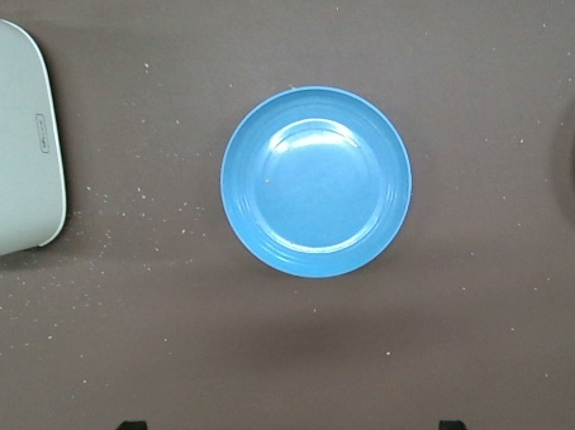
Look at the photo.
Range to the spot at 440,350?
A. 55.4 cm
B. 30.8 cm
A

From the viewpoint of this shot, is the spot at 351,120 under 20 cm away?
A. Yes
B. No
B

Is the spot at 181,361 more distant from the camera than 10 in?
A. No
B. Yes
B

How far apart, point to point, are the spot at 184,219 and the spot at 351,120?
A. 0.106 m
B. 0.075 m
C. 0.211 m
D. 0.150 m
C

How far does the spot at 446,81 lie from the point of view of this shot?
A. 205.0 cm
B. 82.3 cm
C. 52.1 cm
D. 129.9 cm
C

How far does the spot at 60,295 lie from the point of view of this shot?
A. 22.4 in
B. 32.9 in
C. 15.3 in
A

